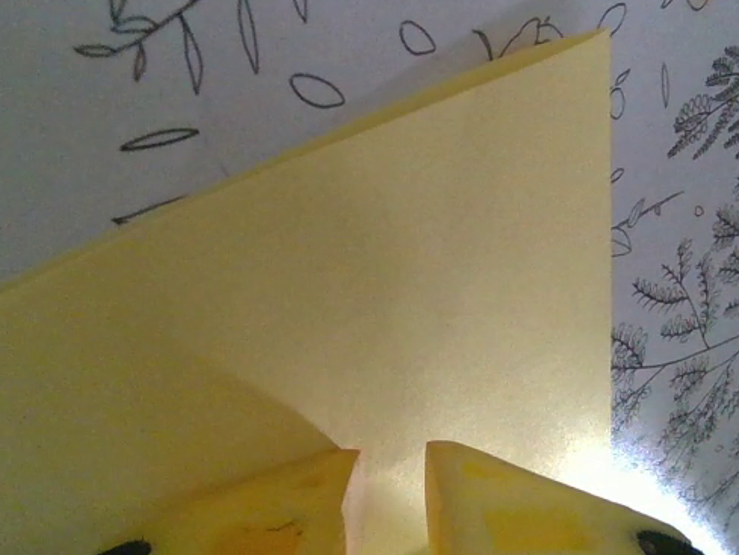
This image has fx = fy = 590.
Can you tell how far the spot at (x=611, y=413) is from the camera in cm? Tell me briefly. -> Estimated at 13.4 cm.
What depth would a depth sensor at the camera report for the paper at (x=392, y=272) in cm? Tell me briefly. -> 8.2 cm, roughly.
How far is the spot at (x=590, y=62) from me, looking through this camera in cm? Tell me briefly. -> I'd estimate 9.2 cm.
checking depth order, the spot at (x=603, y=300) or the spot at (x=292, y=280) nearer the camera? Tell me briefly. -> The spot at (x=292, y=280) is in front.
